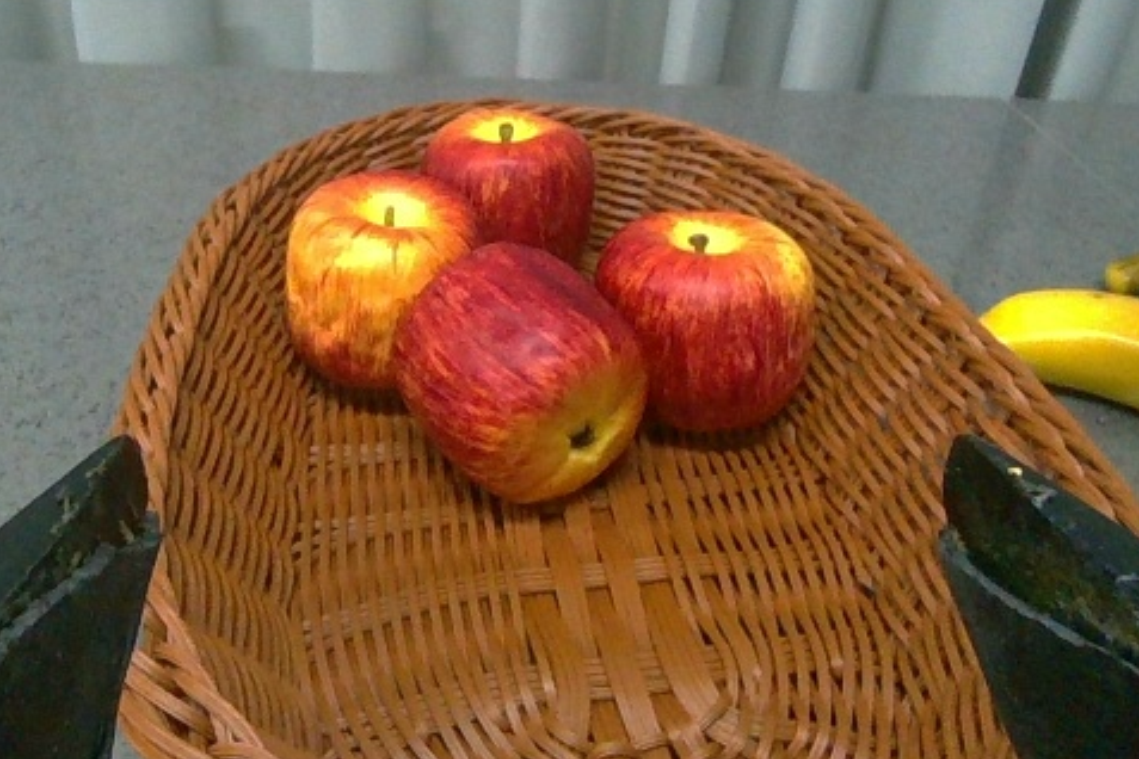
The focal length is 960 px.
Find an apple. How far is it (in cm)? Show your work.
Location: (516, 368)
Edge pixels: (430, 283), (611, 464)
Apparent size = sqrt((611 - 430)^2 + (464 - 283)^2) = 256 px
Real size ≈ 7.4 cm
Depth = focal length * real size / apparent size = 960 * 7.4 / 256 = 27.8 cm
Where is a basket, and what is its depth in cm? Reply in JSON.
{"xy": [633, 664], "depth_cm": 23.9}
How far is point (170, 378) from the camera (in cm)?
25.4
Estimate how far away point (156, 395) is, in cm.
24.8
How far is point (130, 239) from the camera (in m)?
0.446
